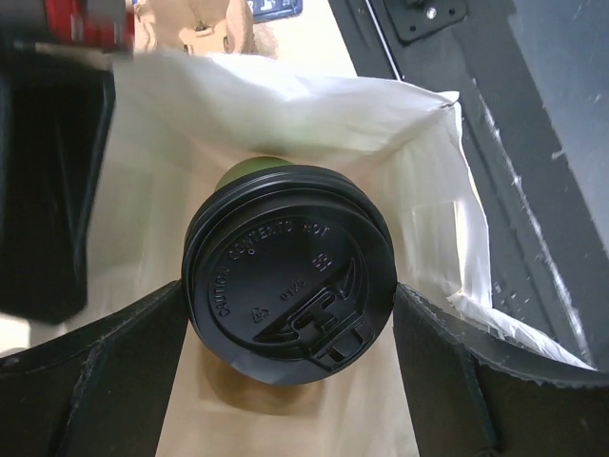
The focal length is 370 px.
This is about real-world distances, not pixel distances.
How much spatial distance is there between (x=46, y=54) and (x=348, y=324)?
12.2 centimetres

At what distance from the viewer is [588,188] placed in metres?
0.343

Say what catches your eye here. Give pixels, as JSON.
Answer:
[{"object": "coffee cup", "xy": [252, 169]}, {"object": "open paper bag", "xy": [314, 105]}]

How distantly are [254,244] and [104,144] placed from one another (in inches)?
2.31

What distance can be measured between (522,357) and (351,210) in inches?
3.05

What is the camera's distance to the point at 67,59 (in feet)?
0.248

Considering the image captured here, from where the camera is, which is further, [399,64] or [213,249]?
[399,64]

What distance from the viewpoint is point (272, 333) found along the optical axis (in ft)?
0.465

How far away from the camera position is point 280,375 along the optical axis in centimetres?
14.0

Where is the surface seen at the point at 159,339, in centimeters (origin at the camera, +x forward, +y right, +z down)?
(11.6, -4.8, 3.4)

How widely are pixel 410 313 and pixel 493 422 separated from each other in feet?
0.175

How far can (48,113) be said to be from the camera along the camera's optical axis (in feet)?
0.276

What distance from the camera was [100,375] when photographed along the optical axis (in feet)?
0.271

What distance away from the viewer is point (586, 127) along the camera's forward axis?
0.346 metres

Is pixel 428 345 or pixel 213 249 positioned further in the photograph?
pixel 213 249

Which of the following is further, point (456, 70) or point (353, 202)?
point (456, 70)

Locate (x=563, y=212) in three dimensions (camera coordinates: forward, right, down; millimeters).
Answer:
(346, 238, -18)

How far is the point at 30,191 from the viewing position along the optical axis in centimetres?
9.1
